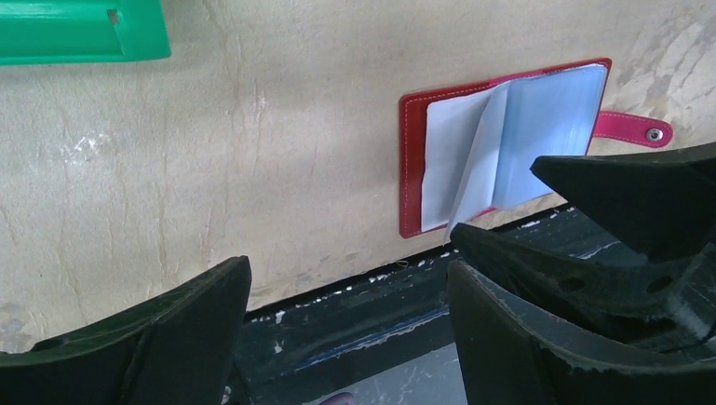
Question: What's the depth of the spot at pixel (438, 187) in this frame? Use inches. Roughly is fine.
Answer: 10 in

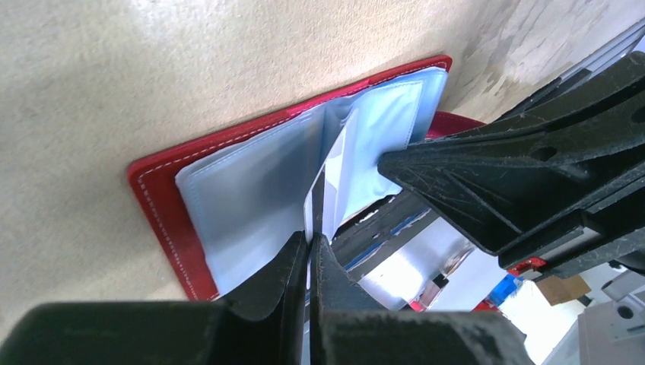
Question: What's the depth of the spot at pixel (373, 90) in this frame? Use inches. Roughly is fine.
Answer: 6 in

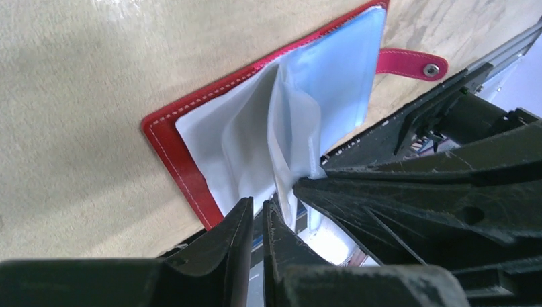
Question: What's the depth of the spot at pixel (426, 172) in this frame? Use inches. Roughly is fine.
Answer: 5 in

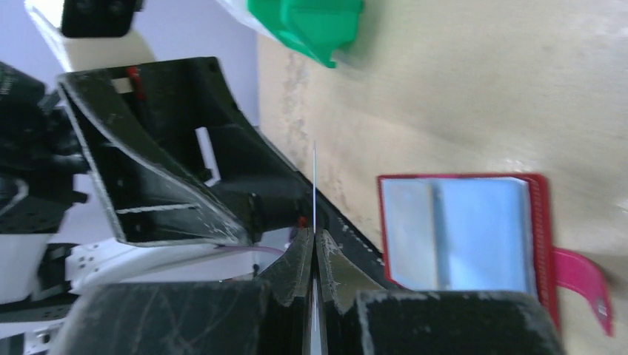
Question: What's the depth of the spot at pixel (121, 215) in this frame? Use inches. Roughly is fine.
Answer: 7 in

